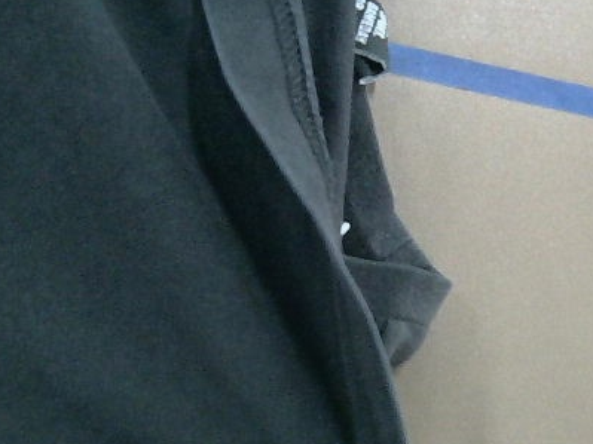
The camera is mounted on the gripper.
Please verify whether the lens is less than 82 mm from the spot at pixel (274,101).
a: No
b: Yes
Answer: a: No
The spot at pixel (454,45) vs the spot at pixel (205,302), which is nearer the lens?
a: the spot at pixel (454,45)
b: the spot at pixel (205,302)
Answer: b: the spot at pixel (205,302)
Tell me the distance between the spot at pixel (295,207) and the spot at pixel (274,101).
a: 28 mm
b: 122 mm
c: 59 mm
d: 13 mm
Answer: a: 28 mm
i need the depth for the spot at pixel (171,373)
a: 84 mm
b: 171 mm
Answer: b: 171 mm
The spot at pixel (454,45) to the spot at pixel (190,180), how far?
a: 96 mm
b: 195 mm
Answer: a: 96 mm
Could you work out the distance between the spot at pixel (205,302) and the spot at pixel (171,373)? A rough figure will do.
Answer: 19 mm
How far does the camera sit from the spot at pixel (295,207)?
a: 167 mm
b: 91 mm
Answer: a: 167 mm
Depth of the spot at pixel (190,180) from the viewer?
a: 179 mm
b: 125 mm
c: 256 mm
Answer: a: 179 mm
